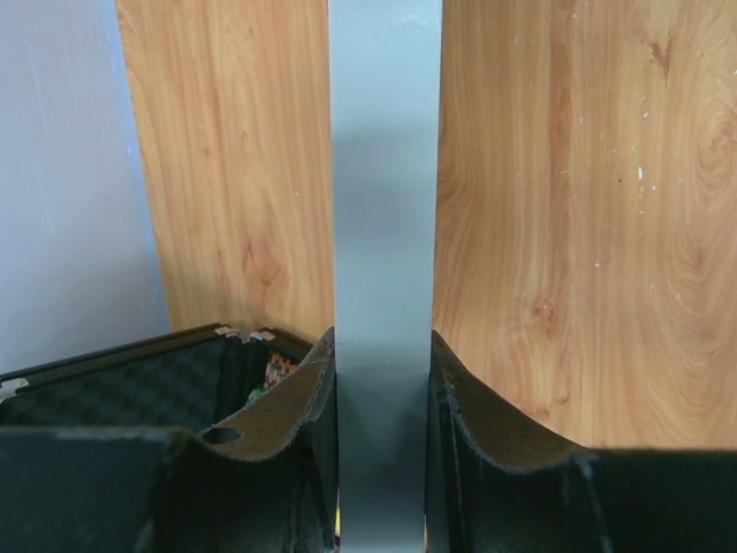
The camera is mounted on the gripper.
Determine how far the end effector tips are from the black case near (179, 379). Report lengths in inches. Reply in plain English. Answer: Measured at the fingertips, my distance to the black case near (179, 379) is 15.1 inches.
